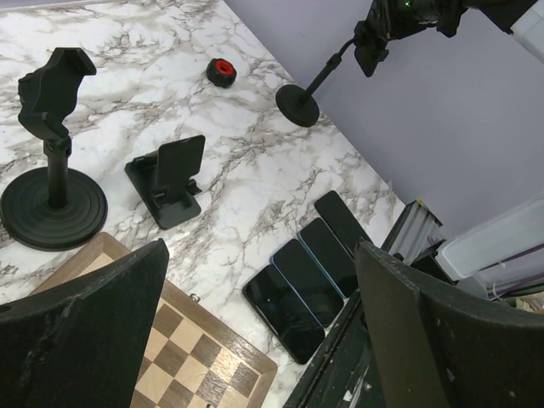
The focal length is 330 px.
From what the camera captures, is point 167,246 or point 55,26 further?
point 55,26

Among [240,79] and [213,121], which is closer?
[213,121]

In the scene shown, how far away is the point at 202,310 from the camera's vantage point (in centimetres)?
42.8

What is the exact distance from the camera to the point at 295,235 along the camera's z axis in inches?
23.41

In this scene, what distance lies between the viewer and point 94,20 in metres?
0.580

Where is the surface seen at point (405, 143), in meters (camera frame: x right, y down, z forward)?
(0.312, -0.155, 0.792)

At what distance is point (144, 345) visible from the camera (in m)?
0.126

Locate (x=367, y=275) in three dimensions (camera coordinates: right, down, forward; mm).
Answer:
(36, 26, 130)

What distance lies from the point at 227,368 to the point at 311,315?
0.551ft

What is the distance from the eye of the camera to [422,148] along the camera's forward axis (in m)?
0.776

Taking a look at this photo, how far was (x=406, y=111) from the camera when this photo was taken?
29.64 inches

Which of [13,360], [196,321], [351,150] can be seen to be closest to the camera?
[13,360]

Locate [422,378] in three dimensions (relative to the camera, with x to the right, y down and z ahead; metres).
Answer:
(0.037, 0.043, 0.083)

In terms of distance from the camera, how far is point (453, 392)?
0.230 ft

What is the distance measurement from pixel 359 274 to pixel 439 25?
0.444 metres

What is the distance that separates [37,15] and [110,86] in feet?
0.512

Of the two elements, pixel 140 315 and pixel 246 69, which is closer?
pixel 140 315

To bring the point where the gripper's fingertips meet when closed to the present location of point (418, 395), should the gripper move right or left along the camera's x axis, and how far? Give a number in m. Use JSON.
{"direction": "right", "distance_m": 0.044}

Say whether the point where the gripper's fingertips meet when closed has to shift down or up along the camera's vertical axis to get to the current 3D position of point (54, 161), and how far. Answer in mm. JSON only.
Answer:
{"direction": "up", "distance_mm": 64}

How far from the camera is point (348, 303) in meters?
0.584

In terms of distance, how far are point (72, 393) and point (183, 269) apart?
393 millimetres

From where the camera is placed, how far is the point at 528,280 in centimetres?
78.7

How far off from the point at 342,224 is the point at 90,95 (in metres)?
0.493

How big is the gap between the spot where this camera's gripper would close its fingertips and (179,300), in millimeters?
308

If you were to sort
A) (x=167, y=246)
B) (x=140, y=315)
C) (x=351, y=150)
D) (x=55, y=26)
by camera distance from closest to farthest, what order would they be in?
(x=140, y=315) < (x=167, y=246) < (x=55, y=26) < (x=351, y=150)

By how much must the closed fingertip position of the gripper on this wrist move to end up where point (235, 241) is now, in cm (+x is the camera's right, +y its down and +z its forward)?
(-5.4, 3.5, 37.8)

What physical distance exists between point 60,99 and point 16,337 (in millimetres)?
253
